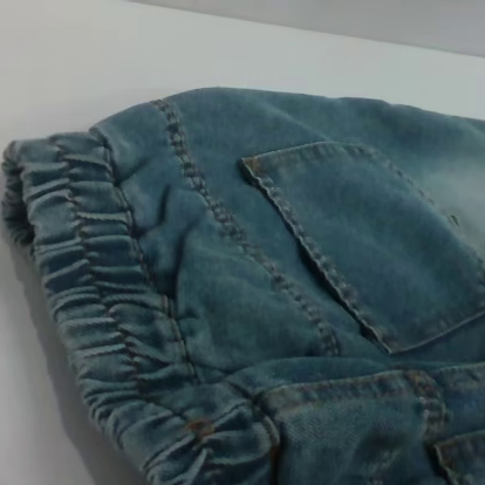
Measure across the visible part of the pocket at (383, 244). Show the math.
Real size ≈ 14.5 cm
Endpoints: (313, 144), (446, 333)
Apparent size = √((446 - 313)² + (333 - 144)²) = 231 px
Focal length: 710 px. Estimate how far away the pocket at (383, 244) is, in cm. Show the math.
Depth = focal length · real size / apparent size = 710 · 14.5 / 231 = 44.6 cm
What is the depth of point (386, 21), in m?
0.57
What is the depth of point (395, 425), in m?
0.32
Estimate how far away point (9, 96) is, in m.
0.39
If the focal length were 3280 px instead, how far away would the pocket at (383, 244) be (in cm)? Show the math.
Depth = focal length · real size / apparent size = 3280 · 14.5 / 231 = 205.9 cm
